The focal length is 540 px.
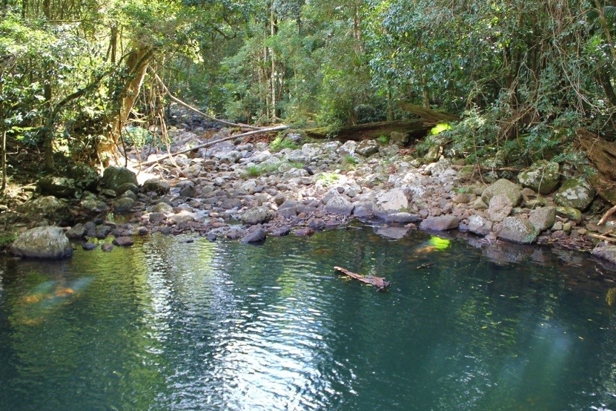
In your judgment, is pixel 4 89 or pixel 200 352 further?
pixel 4 89

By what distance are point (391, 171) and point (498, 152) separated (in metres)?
3.40

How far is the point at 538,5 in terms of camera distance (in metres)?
11.9

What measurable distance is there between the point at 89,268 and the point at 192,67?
78.9 ft

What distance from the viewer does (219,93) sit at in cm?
3364

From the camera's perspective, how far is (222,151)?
74.9 feet

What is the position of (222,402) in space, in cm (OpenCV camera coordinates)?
(-96, 222, 609)

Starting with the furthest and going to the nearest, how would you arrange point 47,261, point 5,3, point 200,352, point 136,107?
point 136,107, point 5,3, point 47,261, point 200,352

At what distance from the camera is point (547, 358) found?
7184 millimetres

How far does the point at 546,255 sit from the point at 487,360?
17.6ft

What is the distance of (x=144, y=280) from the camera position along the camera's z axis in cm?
995

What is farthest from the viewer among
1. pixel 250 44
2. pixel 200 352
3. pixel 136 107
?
pixel 250 44

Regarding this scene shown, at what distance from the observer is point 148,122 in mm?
19017

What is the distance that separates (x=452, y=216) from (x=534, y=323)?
18.5 feet

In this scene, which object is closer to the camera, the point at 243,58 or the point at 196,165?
the point at 196,165

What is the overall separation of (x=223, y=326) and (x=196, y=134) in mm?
21428

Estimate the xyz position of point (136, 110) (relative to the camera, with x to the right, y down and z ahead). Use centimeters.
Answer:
(-569, -316, 1834)

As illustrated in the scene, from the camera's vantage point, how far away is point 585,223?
492 inches

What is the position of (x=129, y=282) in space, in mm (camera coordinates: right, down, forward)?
(-3226, 1390, 9890)

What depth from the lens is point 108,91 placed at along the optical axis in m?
14.8

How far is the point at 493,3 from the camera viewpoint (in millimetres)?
11970

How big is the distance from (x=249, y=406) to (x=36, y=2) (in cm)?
1416

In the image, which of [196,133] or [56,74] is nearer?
[56,74]
